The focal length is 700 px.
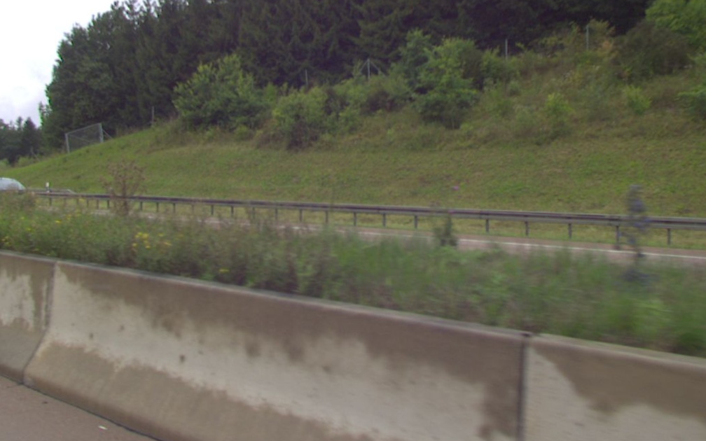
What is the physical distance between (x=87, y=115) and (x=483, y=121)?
41.5 meters

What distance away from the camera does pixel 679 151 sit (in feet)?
92.0

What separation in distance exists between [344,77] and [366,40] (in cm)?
392

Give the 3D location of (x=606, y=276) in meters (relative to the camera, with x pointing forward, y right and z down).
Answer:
(3.91, 1.35, 0.28)

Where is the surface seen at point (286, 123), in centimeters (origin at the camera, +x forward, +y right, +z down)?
(4193, -409, -571)

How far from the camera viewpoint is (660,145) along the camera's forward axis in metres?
28.9

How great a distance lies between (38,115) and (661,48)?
216 feet

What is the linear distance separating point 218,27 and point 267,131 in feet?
69.5

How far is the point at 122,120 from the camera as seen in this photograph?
205 feet

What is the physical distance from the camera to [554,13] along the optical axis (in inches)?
1965

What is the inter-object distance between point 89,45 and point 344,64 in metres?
28.0

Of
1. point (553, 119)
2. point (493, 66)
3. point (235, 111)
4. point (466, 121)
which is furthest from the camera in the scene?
point (235, 111)

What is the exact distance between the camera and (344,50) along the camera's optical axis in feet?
182

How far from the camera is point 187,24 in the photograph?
64407 millimetres

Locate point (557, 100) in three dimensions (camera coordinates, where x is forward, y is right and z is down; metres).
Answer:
(31.86, 9.16, -5.28)

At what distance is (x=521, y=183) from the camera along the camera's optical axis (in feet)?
96.5

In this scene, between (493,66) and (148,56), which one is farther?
(148,56)

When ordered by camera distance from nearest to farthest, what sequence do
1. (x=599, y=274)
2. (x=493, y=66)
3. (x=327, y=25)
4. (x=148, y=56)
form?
(x=599, y=274)
(x=493, y=66)
(x=327, y=25)
(x=148, y=56)

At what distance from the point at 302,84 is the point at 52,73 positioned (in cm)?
2765

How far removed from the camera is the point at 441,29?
1925 inches

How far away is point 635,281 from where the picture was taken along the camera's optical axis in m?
3.54

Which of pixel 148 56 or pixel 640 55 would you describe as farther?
pixel 148 56

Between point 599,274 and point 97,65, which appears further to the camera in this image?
point 97,65
